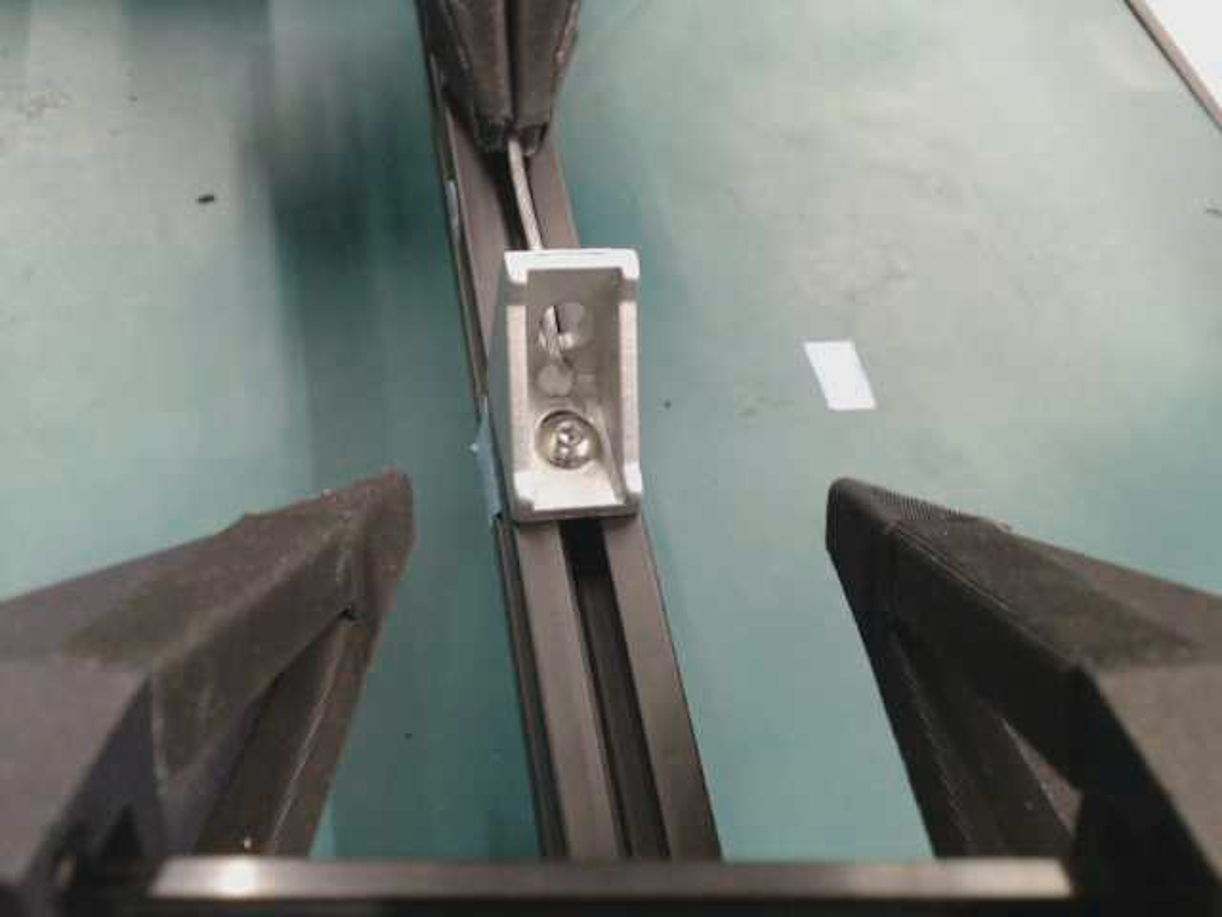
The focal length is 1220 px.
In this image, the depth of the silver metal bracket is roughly eighteen centimetres.
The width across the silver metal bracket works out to two centimetres.
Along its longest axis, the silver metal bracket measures four centimetres.
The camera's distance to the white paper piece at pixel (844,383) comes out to twenty-five centimetres.
